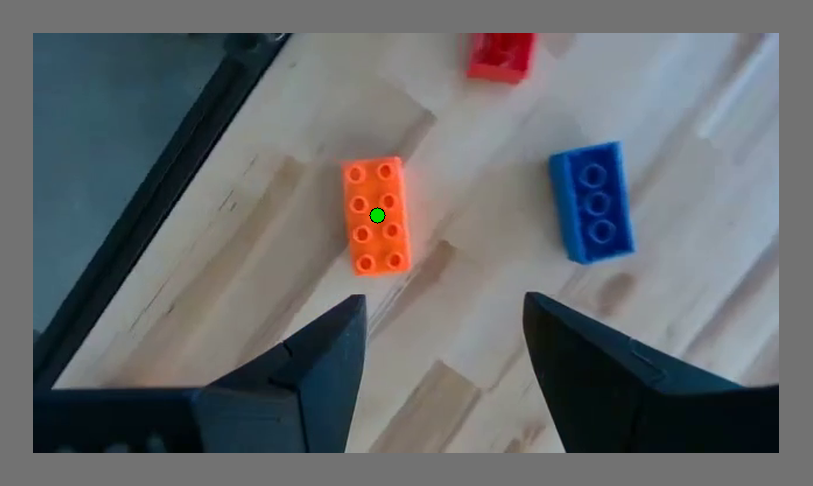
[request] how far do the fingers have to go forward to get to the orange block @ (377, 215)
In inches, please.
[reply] Around 4.1 inches forward.
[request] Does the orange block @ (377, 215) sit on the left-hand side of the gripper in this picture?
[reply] yes
